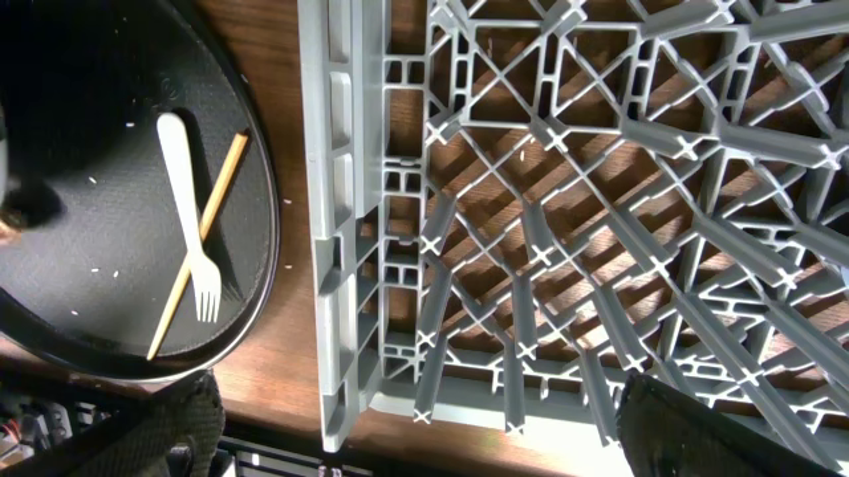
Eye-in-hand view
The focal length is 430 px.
Query: Where does the round black tray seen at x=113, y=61 sit, left or right, with respect to the gripper?
Result: left
Query: What advance is still needed to bring the fingertips level with the round black tray? No need to be exact.
Result: 25 cm
Query: Hand frame: the round black tray's up/down offset from the tool axis? No need to be exact.
Result: up by 6 cm
